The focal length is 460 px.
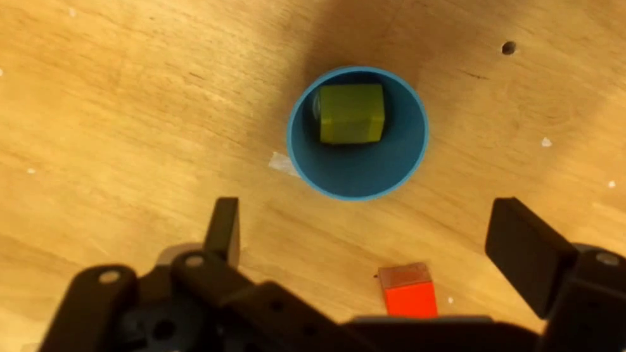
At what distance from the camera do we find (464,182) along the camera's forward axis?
0.370 metres

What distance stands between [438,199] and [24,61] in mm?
334

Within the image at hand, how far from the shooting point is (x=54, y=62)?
33.8cm

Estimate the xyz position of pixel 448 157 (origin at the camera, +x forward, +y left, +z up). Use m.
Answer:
(0.362, -0.103, 0.014)

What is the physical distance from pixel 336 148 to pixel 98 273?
25.5 cm

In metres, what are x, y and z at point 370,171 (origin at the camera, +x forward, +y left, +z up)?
(0.316, -0.038, 0.003)

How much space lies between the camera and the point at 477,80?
1.120ft

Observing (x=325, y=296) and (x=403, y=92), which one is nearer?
(x=403, y=92)

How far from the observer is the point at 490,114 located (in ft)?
1.151

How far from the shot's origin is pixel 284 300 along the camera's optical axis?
0.092 meters

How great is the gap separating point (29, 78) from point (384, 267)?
31.9 cm

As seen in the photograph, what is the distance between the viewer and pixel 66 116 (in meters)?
0.353

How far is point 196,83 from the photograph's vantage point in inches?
13.48

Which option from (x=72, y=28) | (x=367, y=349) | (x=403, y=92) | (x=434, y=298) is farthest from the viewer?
(x=434, y=298)

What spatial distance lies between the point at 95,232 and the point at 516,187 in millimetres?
347

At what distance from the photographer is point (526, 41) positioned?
0.332 meters

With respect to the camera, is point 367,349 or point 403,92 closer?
point 367,349
